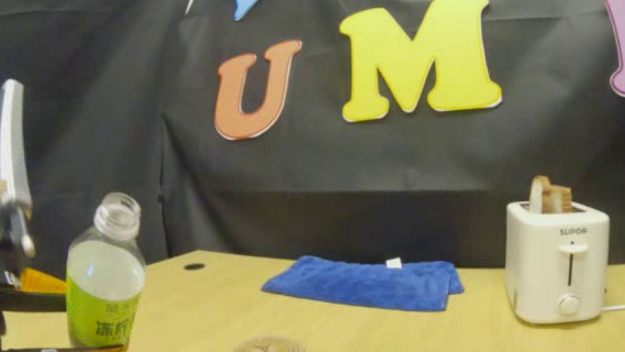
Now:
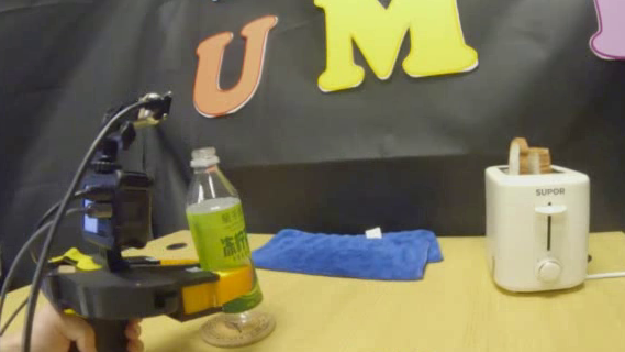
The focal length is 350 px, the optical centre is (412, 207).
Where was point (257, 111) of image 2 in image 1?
[280, 137]
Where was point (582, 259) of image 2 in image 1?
[600, 292]
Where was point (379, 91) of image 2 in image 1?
[403, 123]
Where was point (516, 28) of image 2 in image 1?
[540, 64]
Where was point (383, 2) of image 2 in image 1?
[409, 33]
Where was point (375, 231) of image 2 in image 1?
[395, 261]
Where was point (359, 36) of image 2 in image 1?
[385, 67]
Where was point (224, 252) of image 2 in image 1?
moved
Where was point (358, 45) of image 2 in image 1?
[384, 76]
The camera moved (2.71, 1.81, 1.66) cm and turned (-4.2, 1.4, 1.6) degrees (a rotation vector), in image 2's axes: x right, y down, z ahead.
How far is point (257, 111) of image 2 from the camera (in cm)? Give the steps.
Same point in image 1: (280, 137)
Lens distortion: too large to triangulate
Depth by eye ≈ 76.2 cm
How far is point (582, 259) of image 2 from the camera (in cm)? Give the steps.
Same point in image 1: (600, 292)
Lens distortion: too large to triangulate
Depth by eye ≈ 39.1 cm
